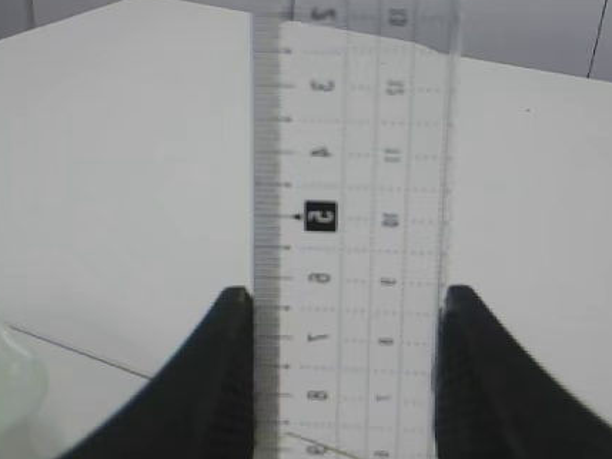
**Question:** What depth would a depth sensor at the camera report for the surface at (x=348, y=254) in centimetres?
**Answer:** 11.5

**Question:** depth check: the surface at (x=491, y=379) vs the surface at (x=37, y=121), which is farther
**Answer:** surface at (x=37, y=121)

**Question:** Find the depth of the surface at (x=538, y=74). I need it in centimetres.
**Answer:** 77.1

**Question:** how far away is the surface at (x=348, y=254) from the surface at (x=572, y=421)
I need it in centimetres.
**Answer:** 4.6

